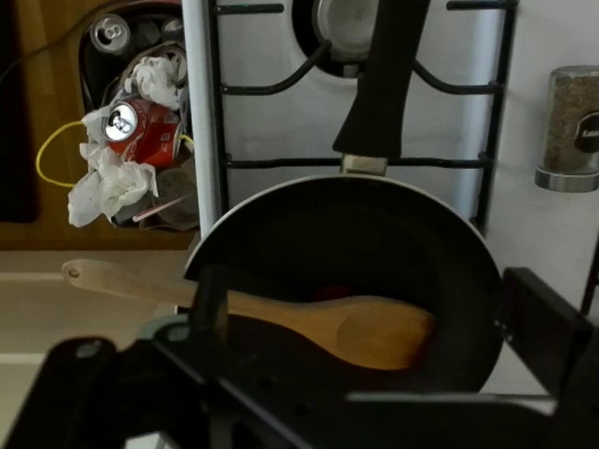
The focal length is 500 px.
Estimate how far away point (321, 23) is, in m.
0.40
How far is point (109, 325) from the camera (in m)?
1.15
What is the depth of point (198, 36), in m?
0.39
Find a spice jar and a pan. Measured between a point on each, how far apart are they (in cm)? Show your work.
Spice jar: at (581, 84), depth ≈ 35.9 cm
Pan: at (340, 235), depth ≈ 40.7 cm
Offset across the image ≈ 19.7 cm
Depth offset = 40.7 − 35.9 = 4.8 cm
Total distance = √(offset across the image² + depth offset²) = √(19.7² + 4.8²) = 20.3 cm
